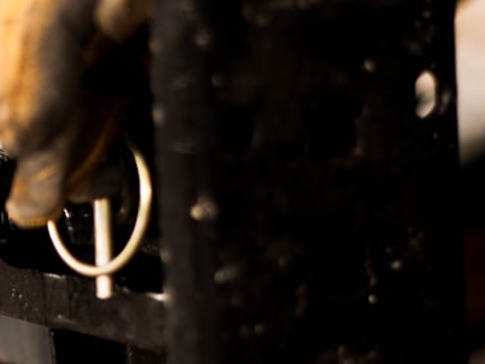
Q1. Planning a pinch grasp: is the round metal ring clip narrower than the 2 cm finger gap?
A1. nope

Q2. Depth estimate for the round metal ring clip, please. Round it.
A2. Its depth is about 90 cm.

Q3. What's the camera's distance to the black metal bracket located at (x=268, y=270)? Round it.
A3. It's 85 cm away.

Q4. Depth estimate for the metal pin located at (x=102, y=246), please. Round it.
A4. Maybe 90 cm.

